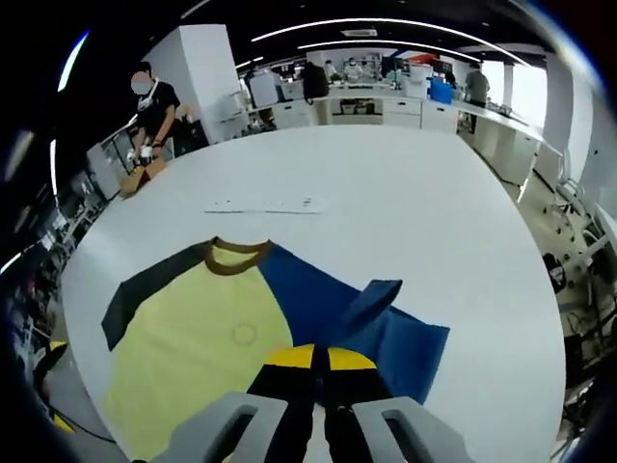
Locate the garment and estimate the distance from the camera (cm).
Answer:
(207, 343), 21.8 cm

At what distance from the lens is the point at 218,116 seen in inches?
79.32

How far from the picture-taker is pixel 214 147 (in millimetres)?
897

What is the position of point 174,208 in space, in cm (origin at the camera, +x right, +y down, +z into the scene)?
(-42.8, -12.6, 49.6)

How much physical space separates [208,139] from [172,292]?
257.0cm

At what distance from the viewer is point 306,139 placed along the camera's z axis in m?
0.660

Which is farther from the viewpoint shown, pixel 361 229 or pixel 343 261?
pixel 361 229

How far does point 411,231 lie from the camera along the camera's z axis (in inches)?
11.68

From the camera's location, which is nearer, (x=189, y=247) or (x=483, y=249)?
(x=483, y=249)

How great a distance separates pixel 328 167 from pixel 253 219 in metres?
0.233

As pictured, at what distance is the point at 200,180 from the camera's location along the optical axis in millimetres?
591

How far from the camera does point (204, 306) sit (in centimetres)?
25.7

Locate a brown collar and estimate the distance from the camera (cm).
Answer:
[237,259], 30.4 cm

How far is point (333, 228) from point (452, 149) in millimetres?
550

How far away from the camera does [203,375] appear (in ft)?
0.621

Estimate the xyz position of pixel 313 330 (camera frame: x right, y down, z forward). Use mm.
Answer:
(-3, 89, 216)

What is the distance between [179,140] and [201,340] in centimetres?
150.9

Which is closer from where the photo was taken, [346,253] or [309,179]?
[346,253]

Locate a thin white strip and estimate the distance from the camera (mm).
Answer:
(265, 204), 403 mm

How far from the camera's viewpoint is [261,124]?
2.358m
